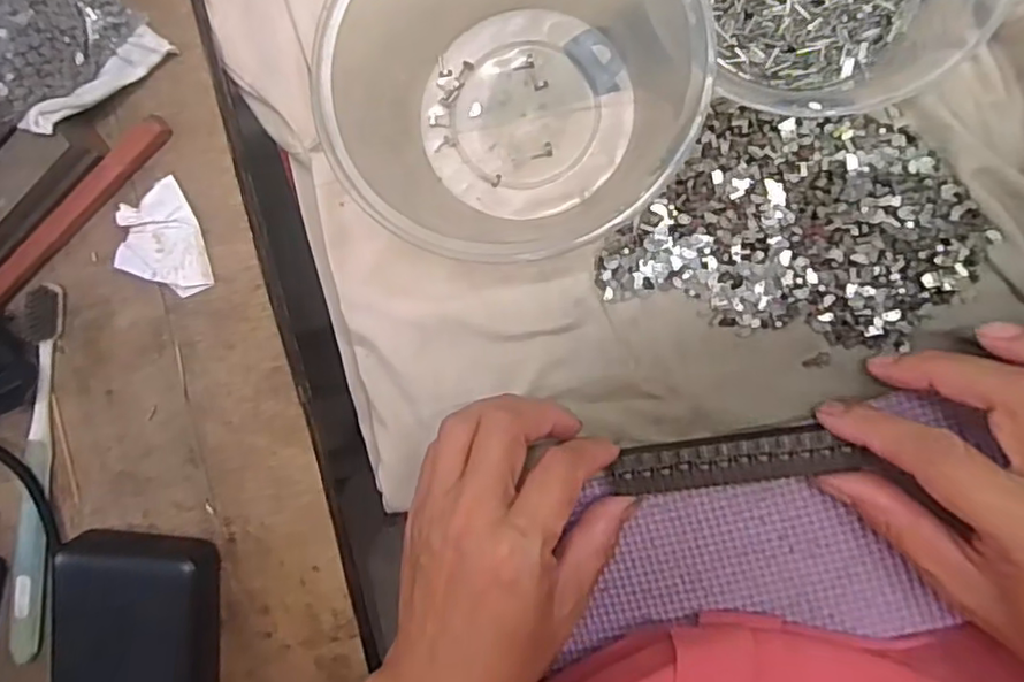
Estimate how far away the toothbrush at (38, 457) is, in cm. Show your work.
Edges: (38, 285), (33, 660)
Actual size across the view ≈ 18.1 cm
Apparent size = sqrt((38 - 33)^2 + (660 - 285)^2) = 375 px
Focal length ≈ 710 px
Distance from the camera = focal length * actual size / apparent size = 710 * 18.1 / 375 = 34.3 cm
